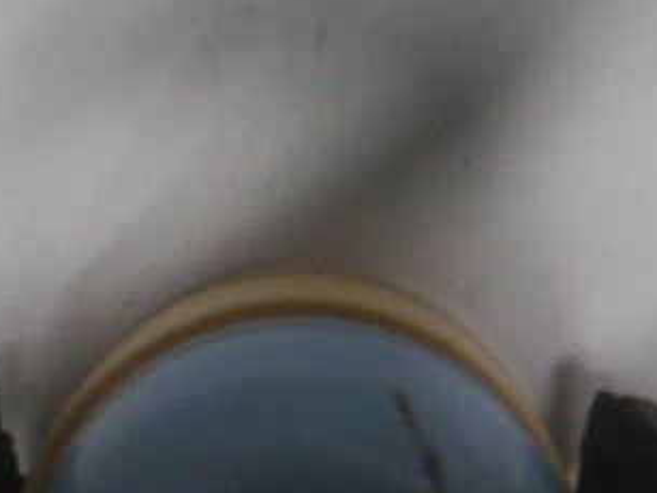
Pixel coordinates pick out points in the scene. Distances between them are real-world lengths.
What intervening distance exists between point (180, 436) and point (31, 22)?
0.059 meters

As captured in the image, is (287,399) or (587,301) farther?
(587,301)

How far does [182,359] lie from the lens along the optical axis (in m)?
0.101

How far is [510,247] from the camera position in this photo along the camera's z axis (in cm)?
13.1

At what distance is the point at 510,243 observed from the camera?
131 millimetres

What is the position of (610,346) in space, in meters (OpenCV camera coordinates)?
(0.035, 0.012, 0.133)

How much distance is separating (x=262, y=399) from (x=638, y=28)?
69mm

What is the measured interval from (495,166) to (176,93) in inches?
1.58

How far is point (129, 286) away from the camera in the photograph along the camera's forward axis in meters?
0.129

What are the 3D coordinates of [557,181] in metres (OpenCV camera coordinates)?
(0.028, -0.008, 0.130)

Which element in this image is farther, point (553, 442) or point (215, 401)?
point (553, 442)

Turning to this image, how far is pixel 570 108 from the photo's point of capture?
0.425 feet

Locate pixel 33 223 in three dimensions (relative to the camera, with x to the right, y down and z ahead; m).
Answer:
(-0.036, -0.003, 0.128)

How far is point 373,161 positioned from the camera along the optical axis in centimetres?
12.9

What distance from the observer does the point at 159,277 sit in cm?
12.9

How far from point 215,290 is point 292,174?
0.018 metres

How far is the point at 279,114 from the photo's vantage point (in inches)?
5.04

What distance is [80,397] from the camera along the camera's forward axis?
11.4cm

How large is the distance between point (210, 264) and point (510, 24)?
47 millimetres

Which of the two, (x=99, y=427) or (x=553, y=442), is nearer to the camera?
(x=99, y=427)
